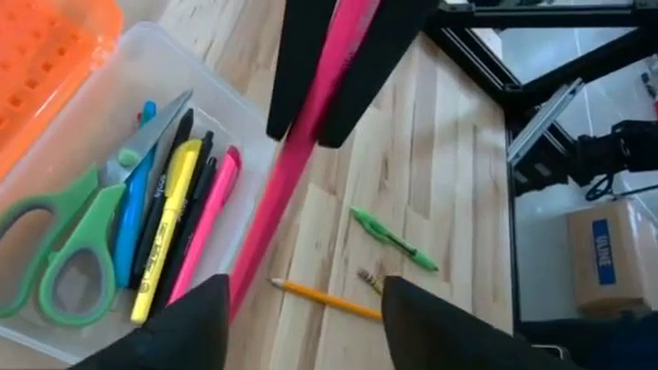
**How much higher or lower than the tool line is the pink pencil near (351, 19), as seen by the wrist camera (millimetres)? Digits only. Count up as positive.**
68

**The yellow marker near (186, 155) — how much sideways and how much up or down to line up (millimetres)? Digits only. Use signs: + is right and up.**
[-75, 5]

**Quick sanity check: is the scissors near (90, 199) closer than 350 mm to the end effector tips? True or false?**
true

**Horizontal alignment with the pink pen near (230, 165) requires moving which way, left or right?**
left

**distance left right from fingers to the pink pencil near (351, 19) (millimetres)? Digits only. Positive means right.**
6

**fingertips to the yellow marker near (186, 155), forward component along the approach axis only (millimetres)? Digits only.**
194

